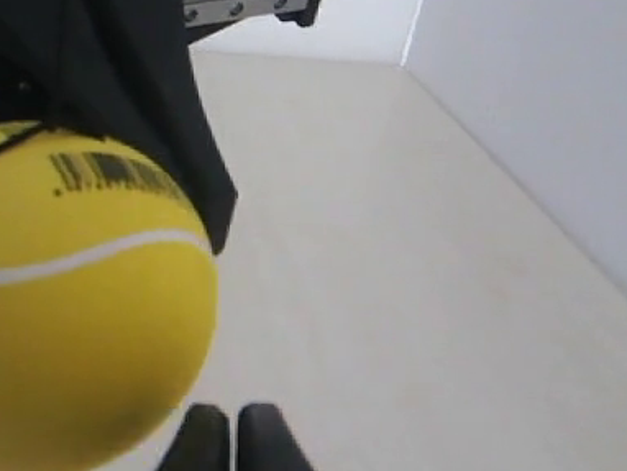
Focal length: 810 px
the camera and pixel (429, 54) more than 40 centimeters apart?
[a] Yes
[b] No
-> [a]
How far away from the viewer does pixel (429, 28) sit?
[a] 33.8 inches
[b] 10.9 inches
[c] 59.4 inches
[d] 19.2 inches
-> [a]
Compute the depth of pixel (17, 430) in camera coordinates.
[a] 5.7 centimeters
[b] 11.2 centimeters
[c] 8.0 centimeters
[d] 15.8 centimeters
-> [b]
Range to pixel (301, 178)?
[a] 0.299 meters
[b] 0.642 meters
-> [b]
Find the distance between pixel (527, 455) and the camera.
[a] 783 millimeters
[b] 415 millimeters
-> [b]
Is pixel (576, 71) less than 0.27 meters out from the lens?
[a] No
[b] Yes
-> [a]
